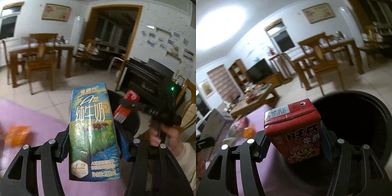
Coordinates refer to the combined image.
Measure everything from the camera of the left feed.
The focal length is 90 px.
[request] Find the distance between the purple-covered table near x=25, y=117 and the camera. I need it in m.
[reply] About 0.209 m
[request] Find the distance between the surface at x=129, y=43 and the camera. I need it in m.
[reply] About 1.957 m
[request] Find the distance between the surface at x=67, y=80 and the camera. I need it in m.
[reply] About 2.017 m
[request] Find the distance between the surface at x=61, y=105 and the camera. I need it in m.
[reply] About 1.340 m
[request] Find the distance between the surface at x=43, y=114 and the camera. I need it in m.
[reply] About 0.240 m
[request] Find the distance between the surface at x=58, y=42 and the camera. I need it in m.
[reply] About 1.791 m
